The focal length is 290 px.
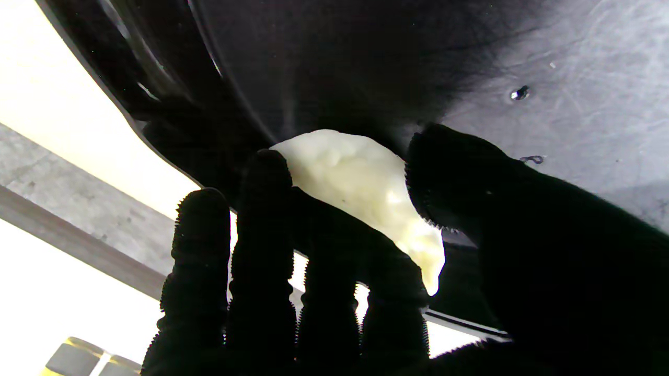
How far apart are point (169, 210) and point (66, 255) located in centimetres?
9.4

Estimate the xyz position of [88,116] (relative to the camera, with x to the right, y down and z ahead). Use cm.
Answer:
(-15.3, -4.7, 18.3)

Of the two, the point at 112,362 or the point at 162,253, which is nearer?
the point at 112,362

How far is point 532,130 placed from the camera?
3.26 inches

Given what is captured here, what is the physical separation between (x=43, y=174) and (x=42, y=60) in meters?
0.186

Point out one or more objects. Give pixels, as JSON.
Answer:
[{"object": "dumpling", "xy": [360, 188]}]

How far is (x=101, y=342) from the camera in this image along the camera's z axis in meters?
0.257

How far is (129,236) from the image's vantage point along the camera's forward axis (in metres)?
0.299

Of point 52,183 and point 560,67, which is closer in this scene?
point 560,67

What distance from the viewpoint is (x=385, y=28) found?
0.245 ft

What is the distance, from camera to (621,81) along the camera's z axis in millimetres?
65

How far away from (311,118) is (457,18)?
5.7 centimetres

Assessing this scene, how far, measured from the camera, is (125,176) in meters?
0.263

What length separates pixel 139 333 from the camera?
0.904 ft

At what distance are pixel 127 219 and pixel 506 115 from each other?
348 millimetres

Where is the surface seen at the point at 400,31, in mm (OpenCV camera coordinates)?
(20, -41, 74)

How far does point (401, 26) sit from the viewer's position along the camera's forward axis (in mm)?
73

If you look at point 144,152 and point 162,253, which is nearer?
point 144,152
